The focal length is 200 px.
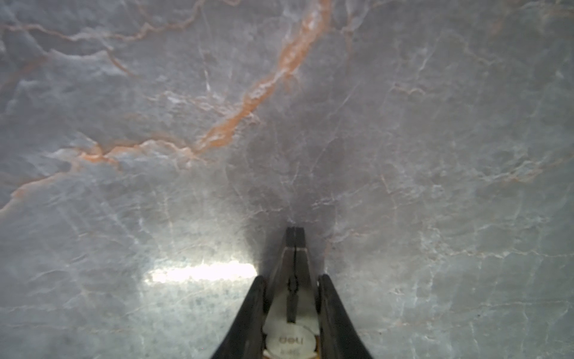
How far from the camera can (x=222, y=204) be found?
0.09 meters

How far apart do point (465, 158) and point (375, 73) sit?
54 mm

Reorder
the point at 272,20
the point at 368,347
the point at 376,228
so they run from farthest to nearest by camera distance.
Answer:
the point at 368,347, the point at 376,228, the point at 272,20

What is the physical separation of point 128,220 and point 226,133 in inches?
2.31

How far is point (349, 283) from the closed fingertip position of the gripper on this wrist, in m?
0.03

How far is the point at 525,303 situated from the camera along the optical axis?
11.3 centimetres

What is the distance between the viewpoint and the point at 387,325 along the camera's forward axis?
11.3cm

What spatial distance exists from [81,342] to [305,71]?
0.17 meters

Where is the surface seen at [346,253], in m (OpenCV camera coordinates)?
(0.028, 0.036, 0.099)

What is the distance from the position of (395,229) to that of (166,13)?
124mm

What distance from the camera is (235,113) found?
3.12 inches

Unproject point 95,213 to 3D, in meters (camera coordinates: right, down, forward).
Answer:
(-0.085, 0.016, 0.088)

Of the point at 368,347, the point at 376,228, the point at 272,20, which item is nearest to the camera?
the point at 272,20

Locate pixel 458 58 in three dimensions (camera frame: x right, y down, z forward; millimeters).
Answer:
(65, -41, 77)

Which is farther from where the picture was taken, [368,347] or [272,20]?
[368,347]

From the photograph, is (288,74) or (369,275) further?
(369,275)

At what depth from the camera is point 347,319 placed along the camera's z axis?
0.07 meters

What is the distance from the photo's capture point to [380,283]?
105 millimetres

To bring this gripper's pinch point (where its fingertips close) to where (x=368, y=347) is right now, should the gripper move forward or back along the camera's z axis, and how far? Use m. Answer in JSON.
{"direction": "forward", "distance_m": 0.022}

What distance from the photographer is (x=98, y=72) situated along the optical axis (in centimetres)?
7.4

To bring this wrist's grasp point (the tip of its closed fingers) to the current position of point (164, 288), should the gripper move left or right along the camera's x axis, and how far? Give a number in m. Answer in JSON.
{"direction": "left", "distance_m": 0.063}

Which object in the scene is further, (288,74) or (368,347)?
(368,347)

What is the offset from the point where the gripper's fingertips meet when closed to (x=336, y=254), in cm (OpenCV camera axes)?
(2.3, -1.4, 0.4)

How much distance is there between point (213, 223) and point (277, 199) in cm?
3.1

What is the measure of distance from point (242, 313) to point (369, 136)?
3.11 inches

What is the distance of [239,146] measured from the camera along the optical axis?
8.3 centimetres

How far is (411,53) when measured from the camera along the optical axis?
76 millimetres
